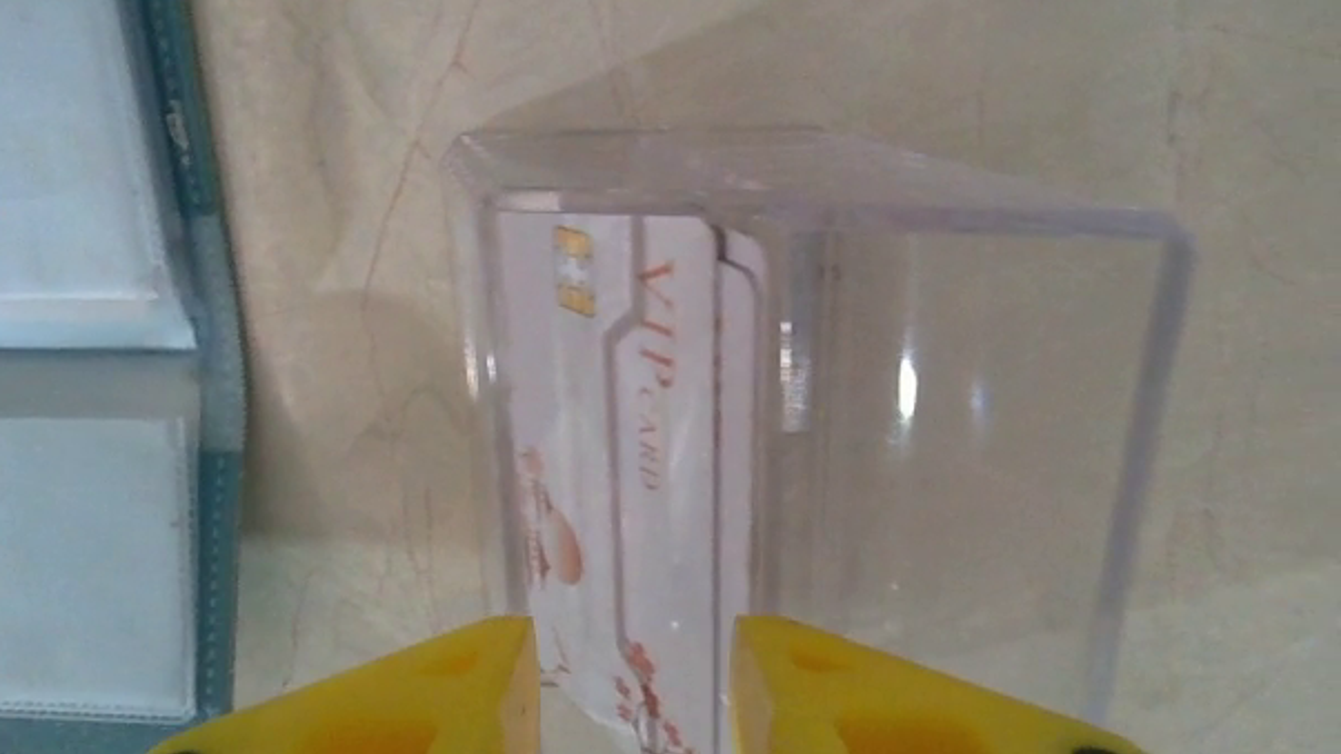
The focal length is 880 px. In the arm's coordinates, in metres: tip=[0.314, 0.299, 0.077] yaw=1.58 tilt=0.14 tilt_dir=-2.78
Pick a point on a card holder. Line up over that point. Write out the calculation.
Card holder: at (78, 310)
Going straight down, the gripper lands at: (648, 421)
Gap right in the image ≈ -0.095 m
Gap up in the image ≈ 0.022 m
Image right, in the arm's axes = (cos(yaw), sin(yaw)) = (cos(1.58), sin(1.58)) = (-0.009, 1.000)
Image up, in the arm's axes = (-sin(yaw), cos(yaw)) = (-1.000, -0.009)
Move = gap right × image right + gap up × image up = -0.095 × (-0.009, 1.000) + 0.022 × (-1.000, -0.009) = (-0.021, -0.095) m
Target = tip + move = (0.314, 0.299) + (-0.021, -0.095) = (0.293, 0.204) m
Distance to move = √((-0.021)² + (-0.095)²) = 0.097 m
Lined up to begin with (within 0.02 m)? 0.097 ≥ 0.02, so no
